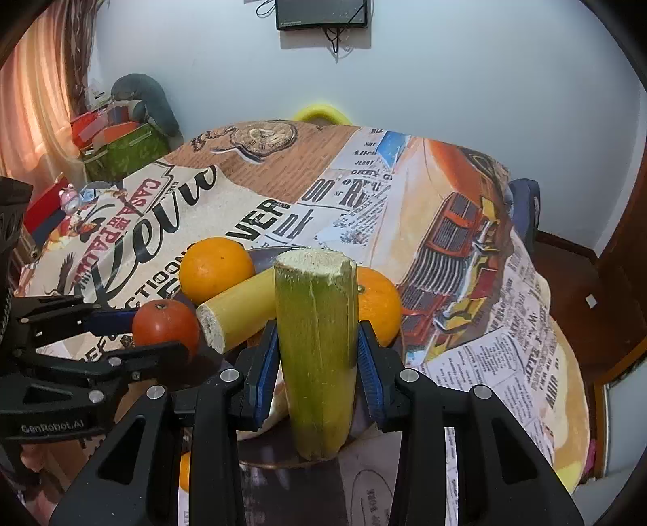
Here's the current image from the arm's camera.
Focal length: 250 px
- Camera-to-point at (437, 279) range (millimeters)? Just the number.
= 230
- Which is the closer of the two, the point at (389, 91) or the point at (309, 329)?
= point at (309, 329)
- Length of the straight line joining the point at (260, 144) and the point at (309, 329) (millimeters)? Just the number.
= 421
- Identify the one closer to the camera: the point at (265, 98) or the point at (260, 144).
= point at (260, 144)
